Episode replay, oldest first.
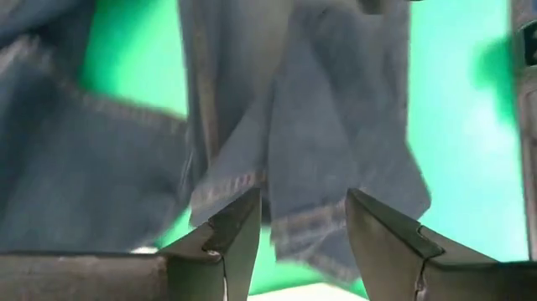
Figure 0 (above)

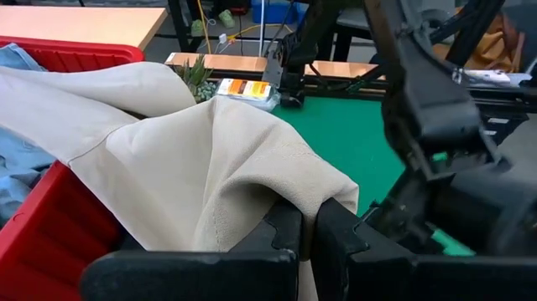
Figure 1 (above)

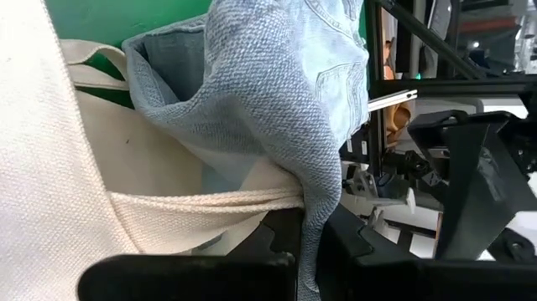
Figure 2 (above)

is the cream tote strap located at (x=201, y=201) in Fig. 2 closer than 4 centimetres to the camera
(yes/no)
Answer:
no
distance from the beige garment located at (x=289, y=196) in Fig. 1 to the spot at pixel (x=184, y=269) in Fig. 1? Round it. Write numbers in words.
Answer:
six centimetres
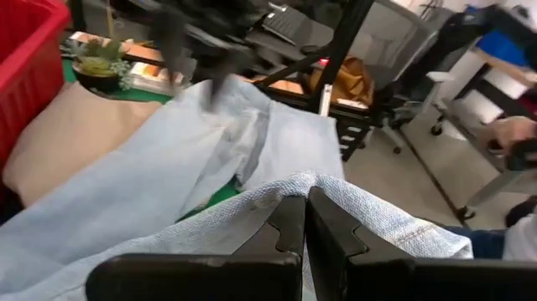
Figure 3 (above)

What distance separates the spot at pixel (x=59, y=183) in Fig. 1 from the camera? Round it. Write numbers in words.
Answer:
twenty-nine centimetres
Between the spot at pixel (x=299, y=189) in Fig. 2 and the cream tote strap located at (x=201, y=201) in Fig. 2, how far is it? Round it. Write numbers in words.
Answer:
three centimetres
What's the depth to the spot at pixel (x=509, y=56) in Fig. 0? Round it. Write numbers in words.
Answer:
twenty-seven centimetres
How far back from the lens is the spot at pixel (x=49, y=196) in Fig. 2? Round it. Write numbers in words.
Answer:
nine centimetres
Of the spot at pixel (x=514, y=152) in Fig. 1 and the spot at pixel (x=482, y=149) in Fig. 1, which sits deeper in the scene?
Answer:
the spot at pixel (x=514, y=152) in Fig. 1
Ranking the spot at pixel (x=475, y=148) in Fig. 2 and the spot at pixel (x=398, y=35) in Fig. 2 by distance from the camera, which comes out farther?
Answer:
the spot at pixel (x=398, y=35) in Fig. 2
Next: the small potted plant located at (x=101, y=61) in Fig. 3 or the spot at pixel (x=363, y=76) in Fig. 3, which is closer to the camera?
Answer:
the small potted plant located at (x=101, y=61) in Fig. 3
